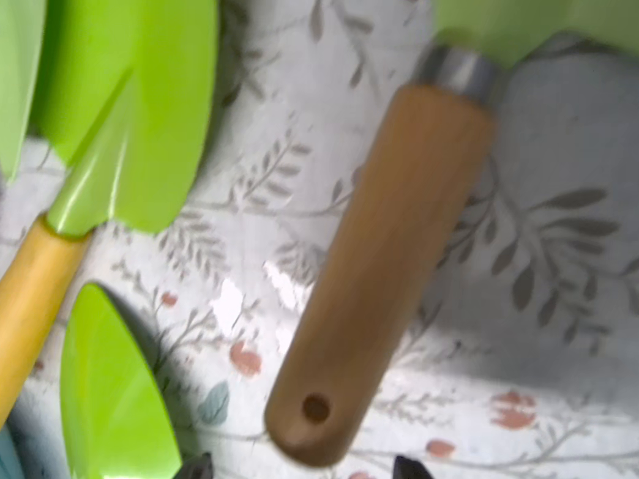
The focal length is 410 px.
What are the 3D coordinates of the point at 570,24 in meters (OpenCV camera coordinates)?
(0.048, -0.039, 0.082)

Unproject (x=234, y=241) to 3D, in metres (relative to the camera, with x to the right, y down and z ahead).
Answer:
(-0.026, 0.001, 0.124)

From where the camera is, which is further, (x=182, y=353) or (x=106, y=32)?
(x=182, y=353)

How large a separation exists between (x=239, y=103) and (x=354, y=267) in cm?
5.5

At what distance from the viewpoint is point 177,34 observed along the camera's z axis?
0.309ft

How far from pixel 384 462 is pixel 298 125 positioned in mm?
102

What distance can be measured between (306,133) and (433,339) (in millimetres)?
63

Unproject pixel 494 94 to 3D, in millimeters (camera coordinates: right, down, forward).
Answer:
(35, -27, 84)

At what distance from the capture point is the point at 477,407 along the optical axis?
0.383 ft

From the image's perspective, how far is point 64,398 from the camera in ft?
0.523

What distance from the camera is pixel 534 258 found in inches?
3.95

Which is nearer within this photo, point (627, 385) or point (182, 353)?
point (627, 385)

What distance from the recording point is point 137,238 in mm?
136

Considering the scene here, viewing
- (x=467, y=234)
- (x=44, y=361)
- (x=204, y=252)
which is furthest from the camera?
(x=44, y=361)

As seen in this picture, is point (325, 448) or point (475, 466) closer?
point (325, 448)

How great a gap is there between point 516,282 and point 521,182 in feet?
0.077

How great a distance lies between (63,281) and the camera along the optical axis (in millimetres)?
140

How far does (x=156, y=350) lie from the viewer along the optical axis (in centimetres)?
15.0

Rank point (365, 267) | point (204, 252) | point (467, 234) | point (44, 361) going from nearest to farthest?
1. point (365, 267)
2. point (467, 234)
3. point (204, 252)
4. point (44, 361)

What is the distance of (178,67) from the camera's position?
0.317 ft

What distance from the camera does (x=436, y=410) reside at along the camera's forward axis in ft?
0.397
